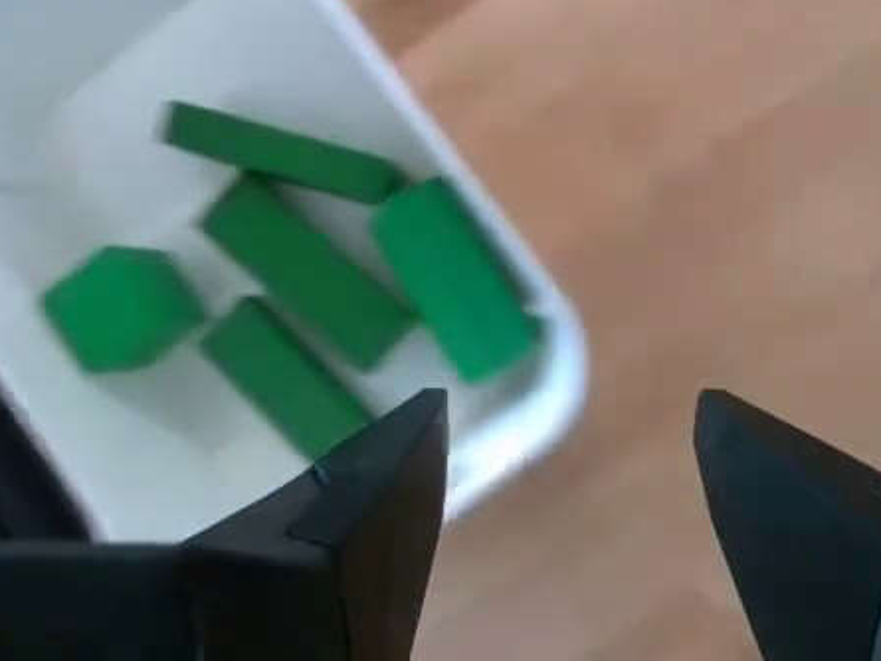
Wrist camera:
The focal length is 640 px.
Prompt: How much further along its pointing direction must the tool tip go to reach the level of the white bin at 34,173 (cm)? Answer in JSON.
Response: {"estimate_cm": 12.8}

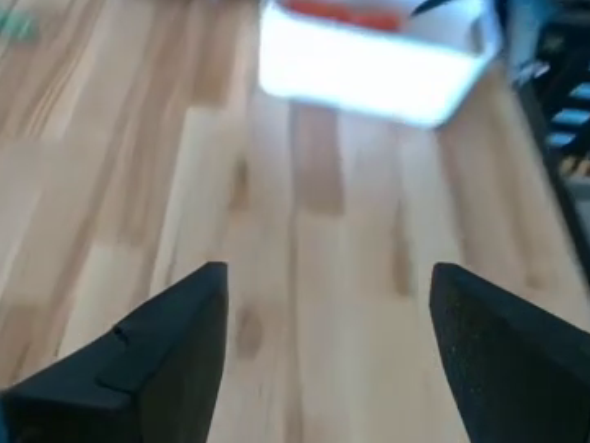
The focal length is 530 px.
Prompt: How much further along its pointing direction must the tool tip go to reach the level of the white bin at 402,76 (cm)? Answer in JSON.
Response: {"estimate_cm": 35.3}

